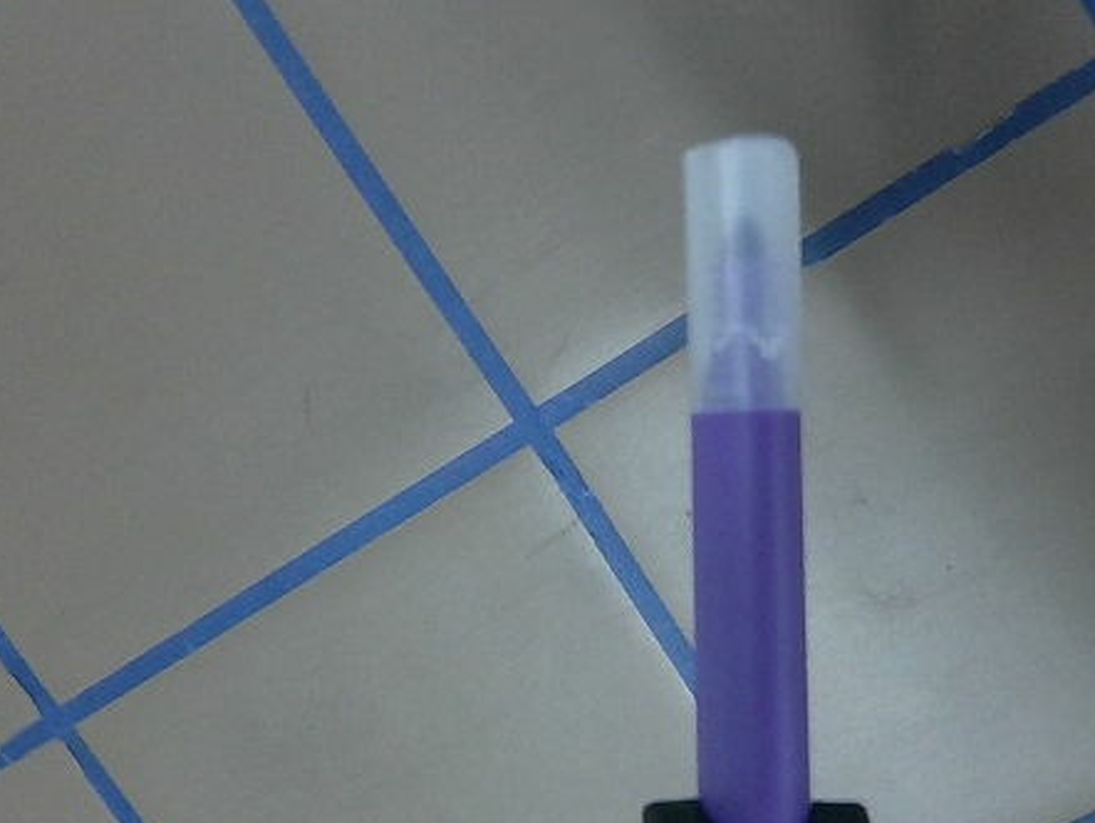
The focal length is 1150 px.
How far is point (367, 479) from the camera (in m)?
0.439
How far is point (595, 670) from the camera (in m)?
0.445
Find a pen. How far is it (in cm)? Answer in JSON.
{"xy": [744, 214], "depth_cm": 15.6}
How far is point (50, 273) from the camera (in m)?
0.436
